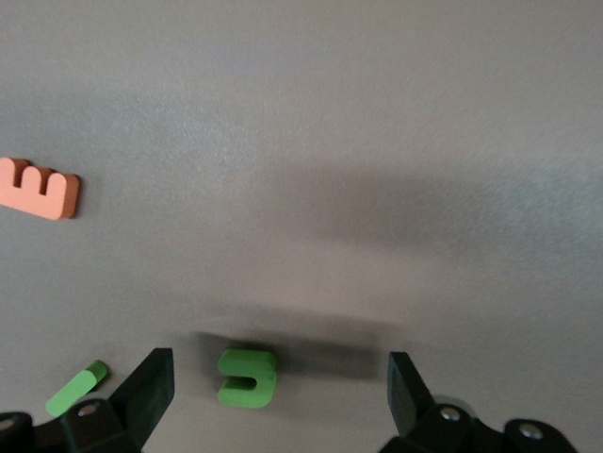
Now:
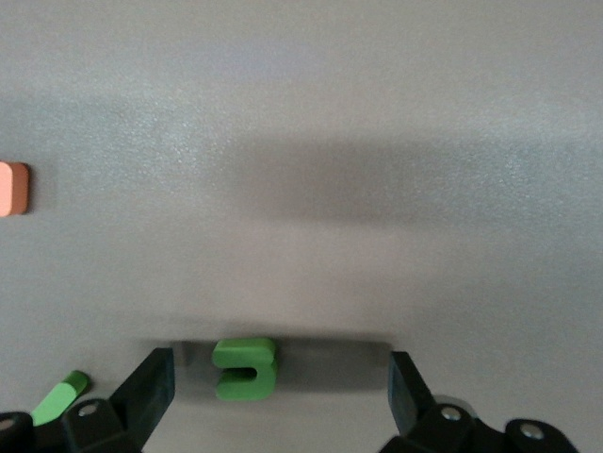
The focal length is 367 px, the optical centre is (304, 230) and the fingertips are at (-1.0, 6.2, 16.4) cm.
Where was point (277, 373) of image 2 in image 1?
[277, 384]
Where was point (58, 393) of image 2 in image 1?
[81, 378]
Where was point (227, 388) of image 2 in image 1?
[228, 394]
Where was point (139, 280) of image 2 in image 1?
[162, 286]
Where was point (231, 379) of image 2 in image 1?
[232, 387]
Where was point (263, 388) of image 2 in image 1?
[261, 397]
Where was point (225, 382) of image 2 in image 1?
[227, 389]
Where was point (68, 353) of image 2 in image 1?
[93, 344]
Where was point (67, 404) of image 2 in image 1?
[80, 395]
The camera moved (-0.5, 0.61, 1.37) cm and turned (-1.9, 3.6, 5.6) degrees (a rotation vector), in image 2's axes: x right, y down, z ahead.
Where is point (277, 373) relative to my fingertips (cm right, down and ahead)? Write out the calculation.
Same point in image 1: (277, 384)
Lens distortion: small
With the camera's turn undone = (277, 384) rotated by (1.9, -3.6, -5.6) degrees = (269, 374)
Shift in x = 269 − 277 = -8 px, too small to triangulate
Depth ≈ 15.2 cm
Right of the camera = (x − centre x) × depth ÷ focal length = (277 − 304) × 15.2 ÷ 367 = -1.1 cm
Down from the camera = (y − centre y) × depth ÷ focal length = (373 − 230) × 15.2 ÷ 367 = 5.9 cm
Offset = (right, down, depth) − fingertips = (-1.1, 5.9, 15.2) − (-1.0, 6.2, 16.4) = (-0.1, -0.3, -1.2) cm
Would closing now pinch that exact spot? yes
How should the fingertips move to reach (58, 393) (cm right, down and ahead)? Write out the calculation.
Same point in image 1: (81, 378)
Lens distortion: small
With the camera's turn undone = (81, 378) rotated by (1.9, -3.6, -5.6) degrees = (67, 392)
Shift in x = 67 − 58 = 9 px, too small to triangulate
Depth ≈ 14.7 cm
Right of the camera ≈ -10.0 cm
Down from the camera ≈ 6.6 cm
Offset = (right, down, depth) − fingertips = (-10.0, 6.6, 14.7) − (-1.0, 6.2, 16.4) = (-9.0, 0.4, -1.7) cm
Would closing now pinch that exact spot? no
